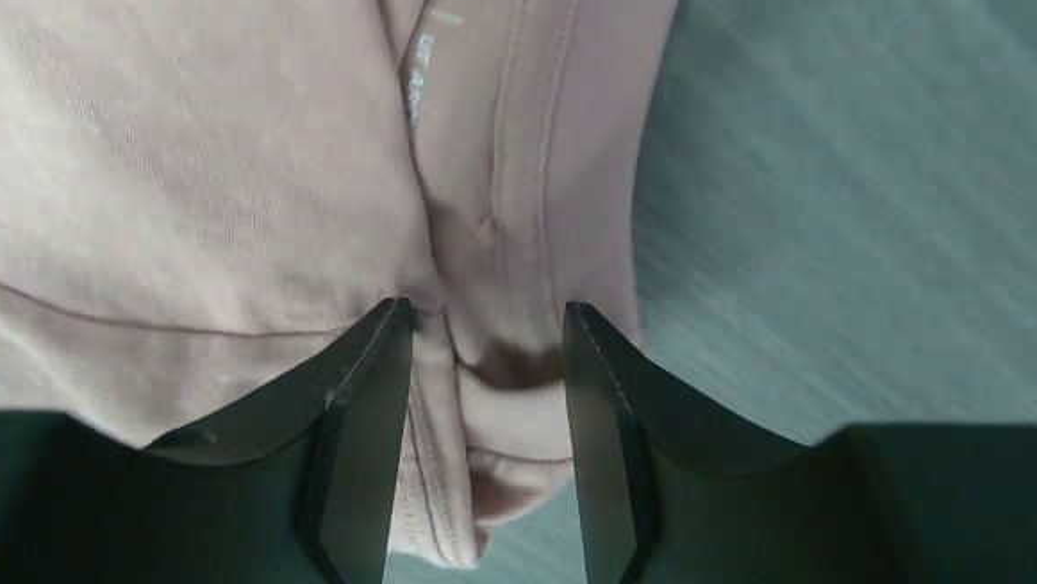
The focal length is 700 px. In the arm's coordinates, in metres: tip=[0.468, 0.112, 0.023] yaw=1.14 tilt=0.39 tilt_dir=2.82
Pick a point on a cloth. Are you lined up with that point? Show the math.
Cloth: at (211, 134)
Going straight down, the gripper lands at: (484, 312)
Offset right in the picture ≈ -0.053 m
Offset up in the picture ≈ 0.038 m
Picture right, in the arm's axes = (cos(yaw), sin(yaw)) = (cos(1.14), sin(1.14)) = (0.418, 0.909)
Picture up, in the arm's axes = (-sin(yaw), cos(yaw)) = (-0.909, 0.418)
Move = offset right × picture right + offset up × picture up = -0.053 × (0.418, 0.909) + 0.038 × (-0.909, 0.418) = (-0.057, -0.032) m
Goal = tip + move = (0.468, 0.112) + (-0.057, -0.032) = (0.411, 0.080) m
Distance to move = √((-0.057)² + (-0.032)²) = 0.065 m
Lined up (within 0.02 m)? 0.065 ≥ 0.02, so no
